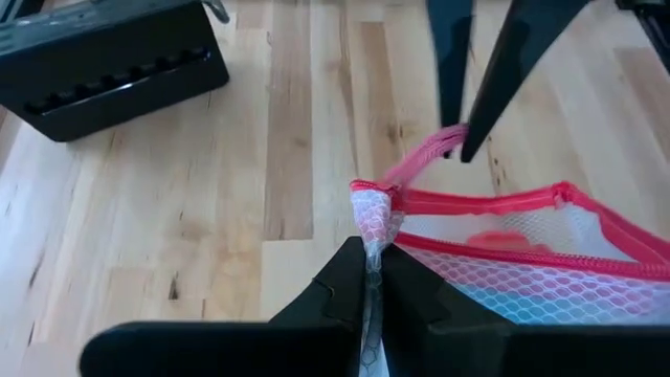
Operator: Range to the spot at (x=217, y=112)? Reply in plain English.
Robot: The z-distance from the camera to the spot at (x=217, y=112) is 35.1 cm.
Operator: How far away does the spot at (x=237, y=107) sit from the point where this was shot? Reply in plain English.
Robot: The distance from the camera to the spot at (x=237, y=107) is 35.4 cm.
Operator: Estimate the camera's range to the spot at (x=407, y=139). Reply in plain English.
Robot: Relative to the camera, the spot at (x=407, y=139) sits at a depth of 34.2 cm.
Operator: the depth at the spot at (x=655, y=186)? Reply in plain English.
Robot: The depth of the spot at (x=655, y=186) is 32.7 cm.
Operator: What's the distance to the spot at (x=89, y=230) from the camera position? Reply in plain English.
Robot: The camera sees the spot at (x=89, y=230) at a depth of 29.6 cm.
